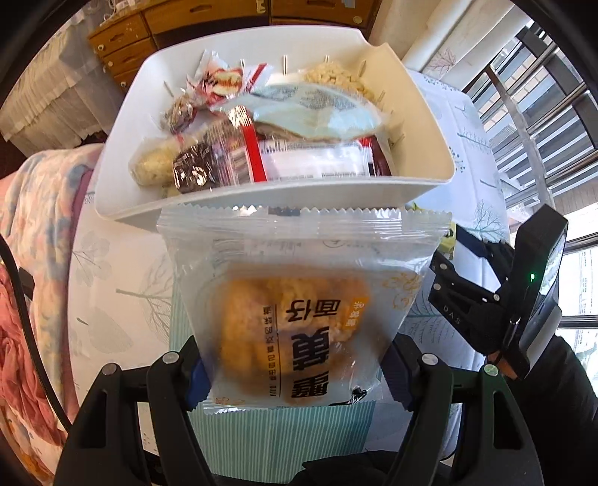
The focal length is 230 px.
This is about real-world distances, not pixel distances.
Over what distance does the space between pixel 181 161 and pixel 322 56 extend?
0.815 ft

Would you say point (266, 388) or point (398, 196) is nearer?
point (266, 388)

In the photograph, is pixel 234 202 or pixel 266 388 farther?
pixel 234 202

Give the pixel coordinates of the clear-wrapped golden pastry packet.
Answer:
(299,318)

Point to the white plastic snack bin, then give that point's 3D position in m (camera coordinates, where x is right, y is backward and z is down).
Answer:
[262,194], at (-0.025, -0.157, -0.041)

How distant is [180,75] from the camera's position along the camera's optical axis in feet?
0.73

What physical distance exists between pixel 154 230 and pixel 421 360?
0.821 feet

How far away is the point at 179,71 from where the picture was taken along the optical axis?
0.712ft

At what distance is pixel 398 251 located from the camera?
6.4 centimetres

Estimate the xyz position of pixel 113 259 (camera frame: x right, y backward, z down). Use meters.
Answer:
(-0.228, -0.217, 0.007)

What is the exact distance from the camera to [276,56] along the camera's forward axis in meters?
0.23

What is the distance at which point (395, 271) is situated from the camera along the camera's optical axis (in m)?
0.07

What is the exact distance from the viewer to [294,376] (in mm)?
82

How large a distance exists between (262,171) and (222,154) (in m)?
0.04

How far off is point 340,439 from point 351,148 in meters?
0.30

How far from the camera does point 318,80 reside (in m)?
0.24

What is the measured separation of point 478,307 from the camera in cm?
14.0

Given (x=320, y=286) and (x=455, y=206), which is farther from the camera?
(x=455, y=206)

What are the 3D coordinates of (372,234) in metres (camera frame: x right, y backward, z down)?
(0.021, -0.062, -0.005)
